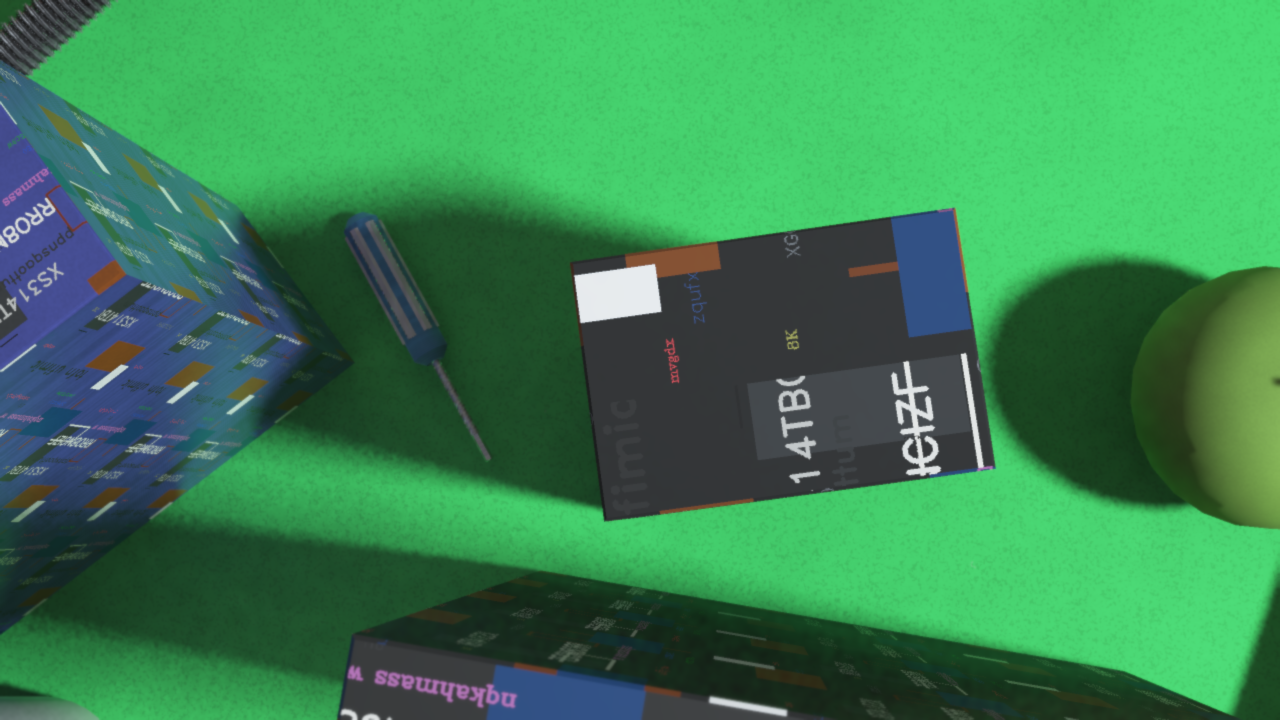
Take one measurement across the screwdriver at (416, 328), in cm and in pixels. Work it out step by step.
Real span ≈ 9.5 cm
Endpoints: (355, 215), (489, 460)
Apparent span = √((489 − 355)² + (460 − 215)²) = 279 px
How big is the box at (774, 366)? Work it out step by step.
Real span ≈ 9.5 cm
Endpoints: (587, 393), (975, 338)
Apparent span = √((975 − 587)² + (393 − 338)²) = 392 px
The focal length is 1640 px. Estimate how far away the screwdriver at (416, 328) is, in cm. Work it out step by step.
Depth = focal length × real span ÷ apparent span = 1640 × 9.5 ÷ 279 = 55.8 cm
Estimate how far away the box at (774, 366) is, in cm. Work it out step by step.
Depth = focal length × real span ÷ apparent span = 1640 × 9.5 ÷ 392 = 39.7 cm
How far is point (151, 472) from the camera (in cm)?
51.1
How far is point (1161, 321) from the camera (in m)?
0.51
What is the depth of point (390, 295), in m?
0.56
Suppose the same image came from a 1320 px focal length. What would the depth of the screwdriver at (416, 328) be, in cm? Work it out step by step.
Depth = focal length × real span ÷ apparent span = 1320 × 9.5 ÷ 279 = 44.9 cm
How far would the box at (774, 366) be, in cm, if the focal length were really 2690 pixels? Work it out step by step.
Depth = focal length × real span ÷ apparent span = 2690 × 9.5 ÷ 392 = 65.2 cm
